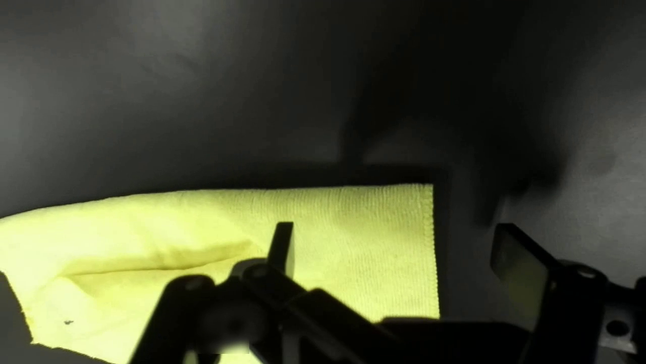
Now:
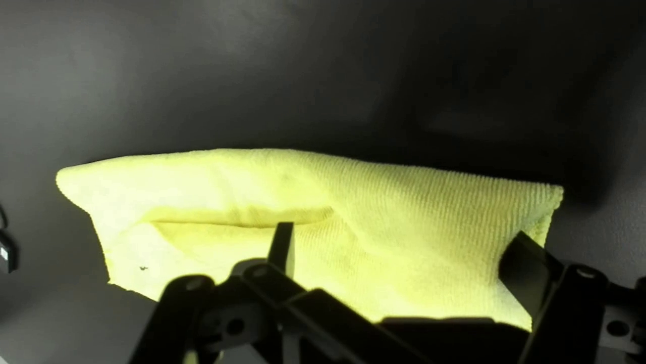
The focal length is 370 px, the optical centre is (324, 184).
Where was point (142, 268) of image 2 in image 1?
[67, 322]
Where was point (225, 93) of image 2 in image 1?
[134, 140]
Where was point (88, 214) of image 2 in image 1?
[3, 273]
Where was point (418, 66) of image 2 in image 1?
[303, 109]
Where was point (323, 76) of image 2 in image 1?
[223, 121]
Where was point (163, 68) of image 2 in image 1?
[68, 119]
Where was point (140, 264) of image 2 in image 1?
[64, 318]
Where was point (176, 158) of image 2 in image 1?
[90, 207]
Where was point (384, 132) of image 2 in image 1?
[284, 168]
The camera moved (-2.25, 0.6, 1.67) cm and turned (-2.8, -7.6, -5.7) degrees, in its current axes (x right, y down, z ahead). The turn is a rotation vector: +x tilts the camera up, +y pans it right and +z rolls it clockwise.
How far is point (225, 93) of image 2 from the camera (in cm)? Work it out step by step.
In image 1: (134, 140)
Lens distortion: small
Without the rotation = (134, 140) rotated by (2.8, 7.6, 5.7) degrees = (197, 109)
Shift in x = 197 - 225 = -28 px
Pixels from centre = 197 - 324 = -127 px
Depth = (focal length × move right - pixels from centre × move ahead) / shift = (370 × (-2.25) - (-127) × 1.67) / (-28) = (-832.5 - (-212.09)) / (-28) = -620.41 / (-28) = 22.2 cm
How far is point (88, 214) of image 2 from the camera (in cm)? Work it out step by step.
In image 1: (3, 273)
Lens distortion: small
Without the rotation = (3, 273) rotated by (2.8, 7.6, 5.7) degrees = (77, 220)
Shift in x = 77 - 88 = -11 px
Pixels from centre = 77 - 324 = -247 px
Depth = (focal length × move right - pixels from centre × move ahead) / shift = (370 × (-2.25) - (-247) × 1.67) / (-11) = (-832.5 - (-412.49)) / (-11) = -420.01 / (-11) = 38.2 cm
